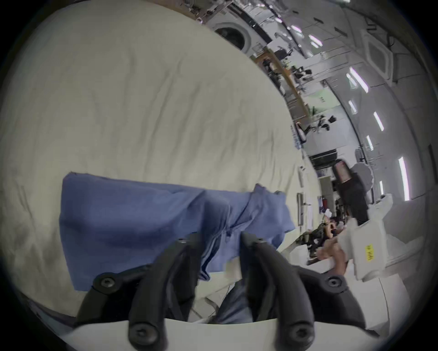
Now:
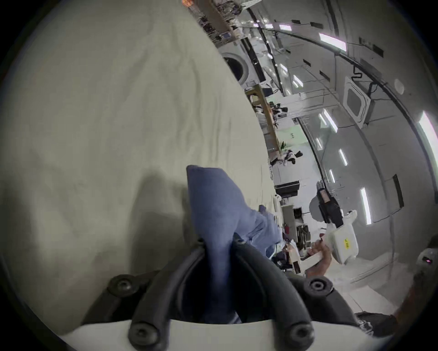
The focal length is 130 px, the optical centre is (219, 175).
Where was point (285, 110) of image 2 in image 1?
[309, 72]
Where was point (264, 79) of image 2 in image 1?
[270, 39]
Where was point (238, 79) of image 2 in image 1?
[241, 47]
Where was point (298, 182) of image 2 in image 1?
[335, 151]
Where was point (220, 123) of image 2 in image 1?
[173, 87]
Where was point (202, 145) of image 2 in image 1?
[127, 119]
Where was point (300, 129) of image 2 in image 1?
[330, 92]
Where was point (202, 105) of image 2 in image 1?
[136, 79]
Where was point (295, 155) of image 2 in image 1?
[329, 121]
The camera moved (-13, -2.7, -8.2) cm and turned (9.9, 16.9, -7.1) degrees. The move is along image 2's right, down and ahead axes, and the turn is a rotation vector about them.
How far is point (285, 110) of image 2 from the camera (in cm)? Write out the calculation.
Match in image 1: (309, 72)
Lens distortion: too large to triangulate
Depth by eye: about 386.2 cm
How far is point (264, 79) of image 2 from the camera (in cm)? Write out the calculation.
Match in image 1: (270, 39)
Lens distortion: too large to triangulate
Depth by eye: about 118.0 cm
